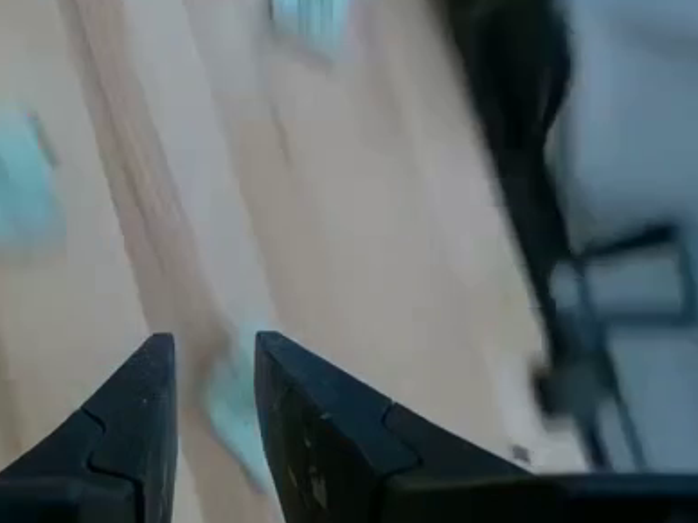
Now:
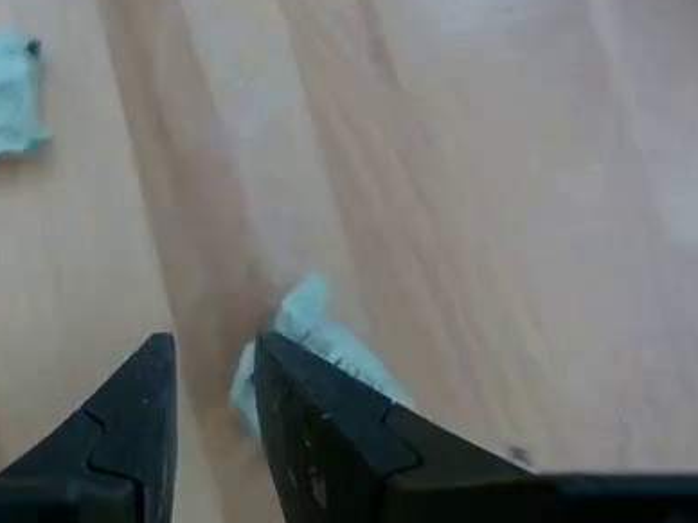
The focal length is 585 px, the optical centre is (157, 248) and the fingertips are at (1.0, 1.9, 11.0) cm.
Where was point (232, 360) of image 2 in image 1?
[202, 392]
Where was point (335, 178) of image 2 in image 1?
[260, 245]
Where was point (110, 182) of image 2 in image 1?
[101, 244]
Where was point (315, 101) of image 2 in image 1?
[245, 186]
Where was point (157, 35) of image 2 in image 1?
[128, 119]
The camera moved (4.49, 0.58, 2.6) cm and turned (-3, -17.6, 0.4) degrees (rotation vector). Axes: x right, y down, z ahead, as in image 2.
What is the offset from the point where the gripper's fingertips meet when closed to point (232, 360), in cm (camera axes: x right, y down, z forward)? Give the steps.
Match in image 1: (202, 392)
Lens distortion: small
With the camera's turn undone = (202, 392) rotated by (3, 17.6, -0.4) degrees = (393, 368)
Parallax in x = 393 - 232 = 161 px
Pixels from centre = 393 - 157 = 236 px
Depth = (focal length × move right - pixels from centre × move ahead) / parallax = (585 × 4.49 - 236 × 2.6) / 161 = (2626.65 - 613.6) / 161 = 2013.05 / 161 = 12.5 cm
Right of the camera = (x - centre x) × depth / focal length = (232 - 157) × 12.5 / 585 = 1.6 cm
Down from the camera = (y - centre y) × depth / focal length = (360 - 248) × 12.5 / 585 = 2.4 cm
Offset = (right, down, depth) - fingertips = (1.6, 2.4, 12.5) - (1.0, 1.9, 11.0) = (0.6, 0.5, 1.5) cm
Would the fingertips close on that exact spot? maybe
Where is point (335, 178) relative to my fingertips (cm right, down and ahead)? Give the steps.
Match in image 1: (260, 245)
Lens distortion: small
With the camera's turn undone = (260, 245) rotated by (3, 17.6, -0.4) degrees = (463, 211)
Parallax in x = 463 - 335 = 128 px
Pixels from centre = 463 - 157 = 306 px
Depth = (focal length × move right - pixels from centre × move ahead) / parallax = (585 × 4.49 - 306 × 2.6) / 128 = (2626.65 - 795.6) / 128 = 1831.05 / 128 = 14.3 cm
Right of the camera = (x - centre x) × depth / focal length = (335 - 157) × 14.3 / 585 = 4.4 cm
Down from the camera = (y - centre y) × depth / focal length = (178 - 248) × 14.3 / 585 = -1.7 cm
Offset = (right, down, depth) - fingertips = (4.4, -1.7, 14.3) - (1.0, 1.9, 11.0) = (3.4, -3.6, 3.3) cm
Would the fingertips close on that exact spot? no
